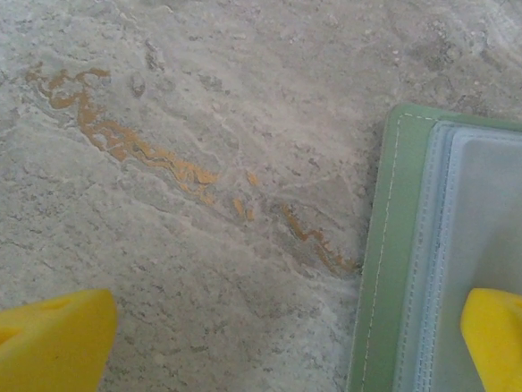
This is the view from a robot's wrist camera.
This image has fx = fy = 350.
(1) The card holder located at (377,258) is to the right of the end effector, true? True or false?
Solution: true
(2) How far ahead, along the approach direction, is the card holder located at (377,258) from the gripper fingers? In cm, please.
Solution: approx. 1.4 centimetres
